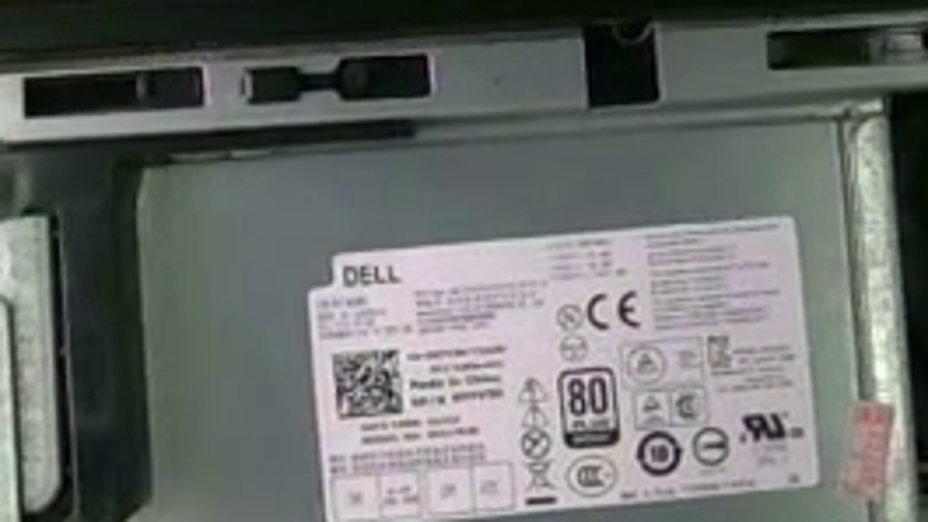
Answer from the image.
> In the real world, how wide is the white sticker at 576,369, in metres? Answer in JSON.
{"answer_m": 0.041}
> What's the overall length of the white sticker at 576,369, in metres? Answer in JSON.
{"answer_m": 0.077}
